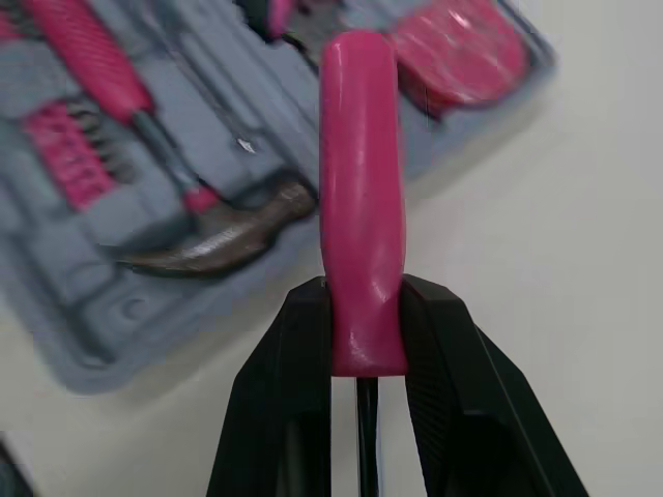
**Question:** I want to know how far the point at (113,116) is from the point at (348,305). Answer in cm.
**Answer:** 14

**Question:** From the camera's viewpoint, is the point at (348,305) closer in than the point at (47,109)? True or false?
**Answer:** true

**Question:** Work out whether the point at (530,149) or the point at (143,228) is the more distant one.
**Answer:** point at (530,149)

